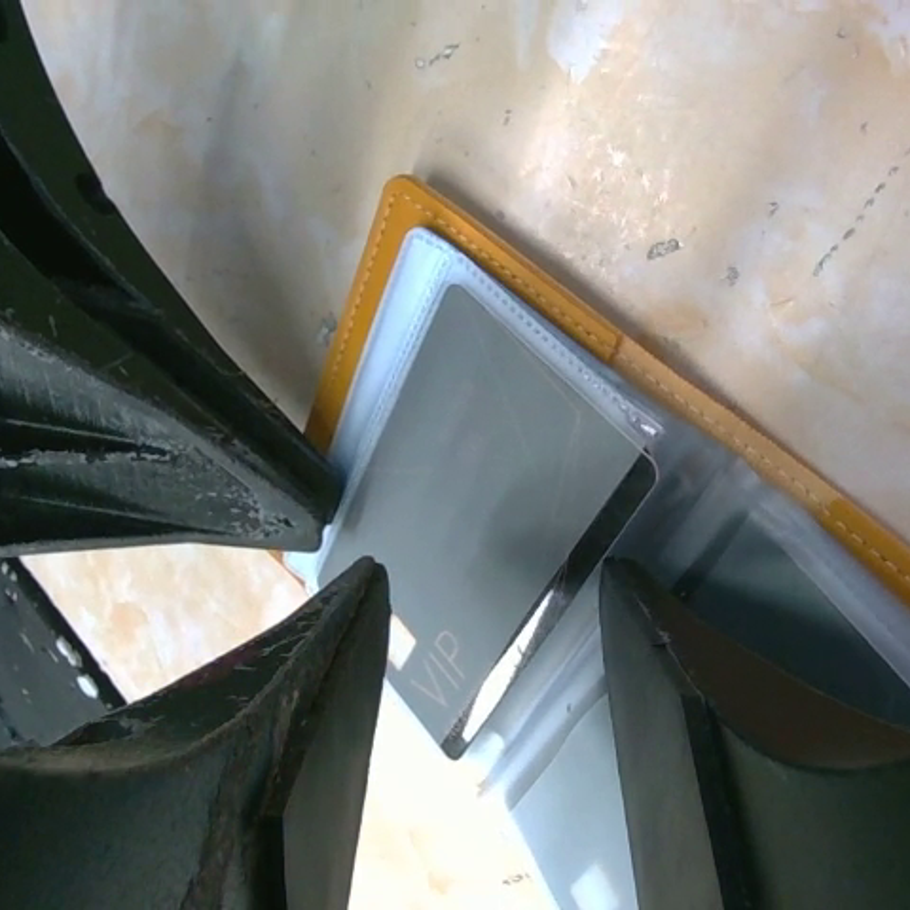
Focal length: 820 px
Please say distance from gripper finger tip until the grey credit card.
2.0 cm
